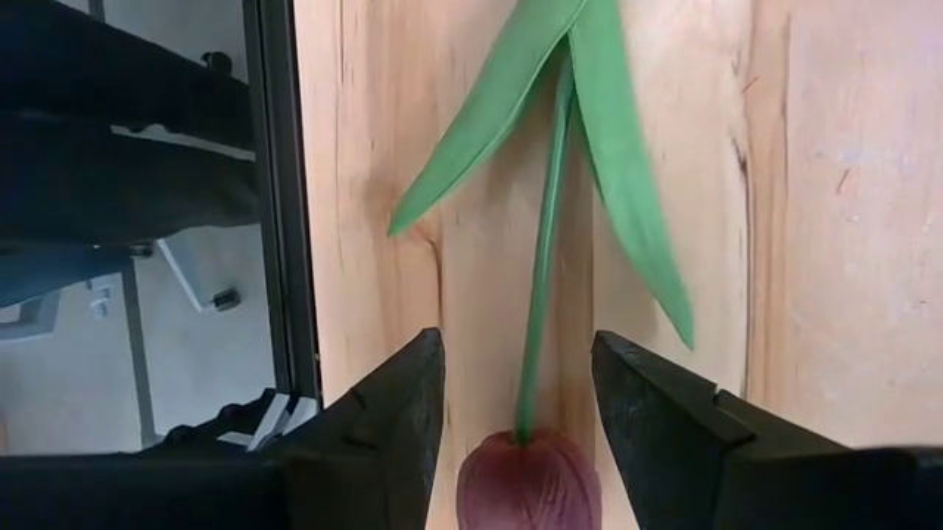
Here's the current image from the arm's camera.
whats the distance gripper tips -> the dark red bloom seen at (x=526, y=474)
Approx. 3.3 centimeters
